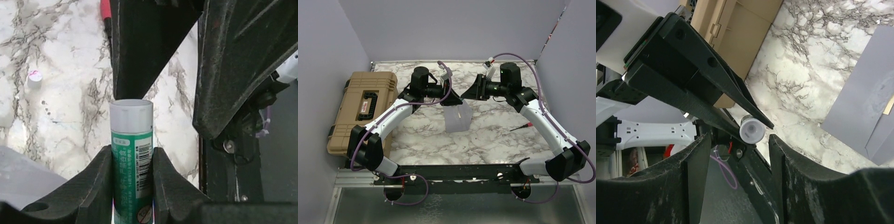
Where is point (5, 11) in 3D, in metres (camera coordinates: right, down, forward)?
(-0.243, -0.170, 0.479)

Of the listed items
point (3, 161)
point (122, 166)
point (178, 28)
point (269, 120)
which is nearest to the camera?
point (122, 166)

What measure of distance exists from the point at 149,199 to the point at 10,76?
372 mm

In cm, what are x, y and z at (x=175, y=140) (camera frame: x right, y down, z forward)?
(4.5, 5.0, 49.9)

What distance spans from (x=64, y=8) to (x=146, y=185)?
1.628ft

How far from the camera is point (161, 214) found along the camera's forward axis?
2.86 inches

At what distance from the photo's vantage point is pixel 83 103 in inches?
17.97

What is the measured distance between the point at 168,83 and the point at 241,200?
25.2 centimetres

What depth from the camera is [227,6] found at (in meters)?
0.092

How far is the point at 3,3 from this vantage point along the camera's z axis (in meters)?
0.485

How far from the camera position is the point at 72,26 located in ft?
1.729

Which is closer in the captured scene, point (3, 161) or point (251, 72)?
point (251, 72)

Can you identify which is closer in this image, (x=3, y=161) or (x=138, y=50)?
(x=138, y=50)

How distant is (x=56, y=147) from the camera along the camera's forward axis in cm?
40.3

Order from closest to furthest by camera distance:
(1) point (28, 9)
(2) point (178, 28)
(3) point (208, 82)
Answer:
(3) point (208, 82), (2) point (178, 28), (1) point (28, 9)

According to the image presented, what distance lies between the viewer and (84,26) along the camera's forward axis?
540 millimetres

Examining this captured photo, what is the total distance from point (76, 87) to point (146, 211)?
0.364 meters

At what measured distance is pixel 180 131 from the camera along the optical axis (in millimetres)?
514

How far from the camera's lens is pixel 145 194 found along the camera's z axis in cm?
13.0

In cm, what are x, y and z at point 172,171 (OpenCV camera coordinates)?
(0.9, 2.2, 10.8)

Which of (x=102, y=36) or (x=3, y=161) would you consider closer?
(x=3, y=161)

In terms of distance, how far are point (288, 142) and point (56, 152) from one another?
492mm

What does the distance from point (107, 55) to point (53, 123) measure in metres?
0.176
